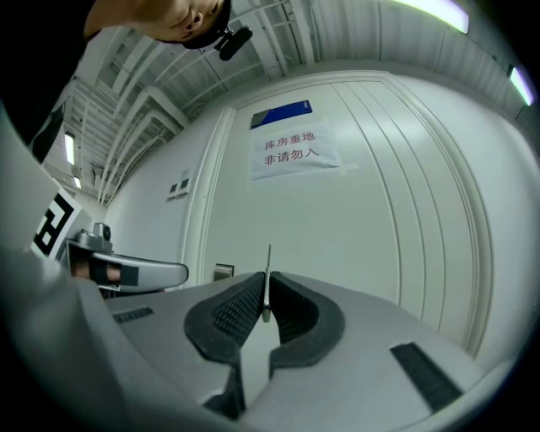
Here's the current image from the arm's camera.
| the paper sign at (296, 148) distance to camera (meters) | 0.40 |
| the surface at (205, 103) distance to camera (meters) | 0.97 |
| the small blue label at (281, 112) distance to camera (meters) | 0.50 |
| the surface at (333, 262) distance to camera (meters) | 0.27 |
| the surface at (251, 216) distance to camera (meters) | 0.39 |
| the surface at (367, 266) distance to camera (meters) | 0.24 |
